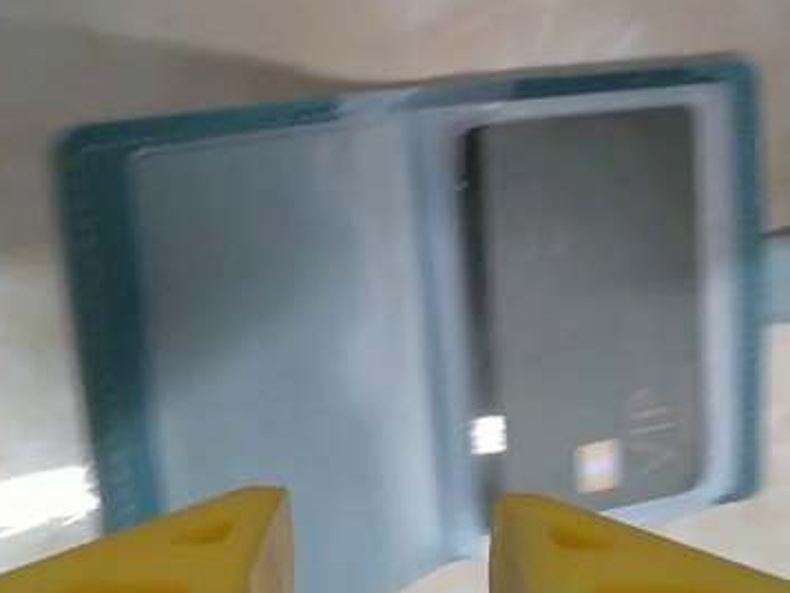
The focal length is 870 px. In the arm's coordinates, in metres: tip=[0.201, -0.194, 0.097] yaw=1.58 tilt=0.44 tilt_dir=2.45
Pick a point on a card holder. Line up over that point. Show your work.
Card holder: pixel (246, 341)
Where the gripper would land: (280, 351)
Offset right in the image ≈ -0.006 m
Offset up in the image ≈ 0.003 m
Image right, in the arm's axes = (cos(yaw), sin(yaw)) = (cos(1.58), sin(1.58)) = (-0.009, 1.000)
Image up, in the arm's axes = (-sin(yaw), cos(yaw)) = (-1.000, -0.009)
Move = offset right × image right + offset up × image up = -0.006 × (-0.009, 1.000) + 0.003 × (-1.000, -0.009) = (-0.003, -0.006) m
New position = tip + move = (0.201, -0.194) + (-0.003, -0.006) = (0.198, -0.200) m
Length of the move = √((-0.003)² + (-0.006)²) = 0.007 m
Already lined up (within 0.02 m)? 0.007 < 0.02, so yes
